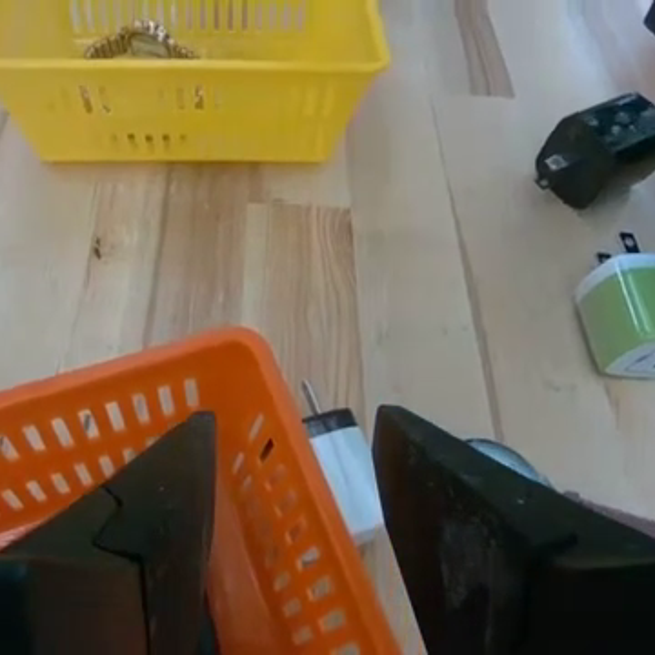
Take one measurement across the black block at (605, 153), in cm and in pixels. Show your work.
Actual span ~ 3.9 cm
Opposite edges: (585, 109), (623, 192)
Span in pixels = sqrt((623 - 585)**2 + (192 - 109)**2) = 91 px
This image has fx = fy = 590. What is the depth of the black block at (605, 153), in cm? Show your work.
Distance = focal length * actual span / span in pixels = 590 * 3.9 / 91 = 25.3 cm
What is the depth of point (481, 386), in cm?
21.0
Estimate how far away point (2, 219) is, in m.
0.242
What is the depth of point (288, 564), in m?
0.150
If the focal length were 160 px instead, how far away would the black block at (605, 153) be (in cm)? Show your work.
Distance = focal length * actual span / span in pixels = 160 * 3.9 / 91 = 6.9 cm
